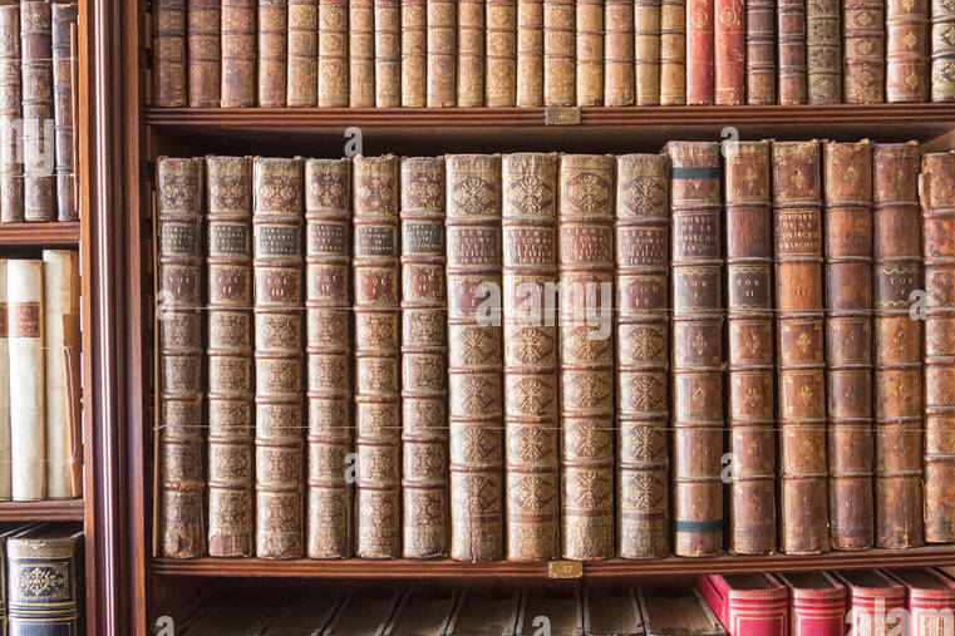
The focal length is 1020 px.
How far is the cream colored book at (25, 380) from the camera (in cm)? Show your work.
Edge pixels: (23, 259), (29, 501)
Real size ≈ 29.5 cm
Size in the image = √((29 - 23)² + (501 - 259)²) = 242 px
Depth = focal length · real size / size in the image = 1020 · 29.5 / 242 = 124.3 cm
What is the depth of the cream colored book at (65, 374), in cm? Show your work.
Edge pixels: (60, 250), (65, 499)
Real size ≈ 30.6 cm
Size in the image = √((65 - 60)² + (499 - 250)²) = 249 px
Depth = focal length · real size / size in the image = 1020 · 30.6 / 249 = 125.3 cm
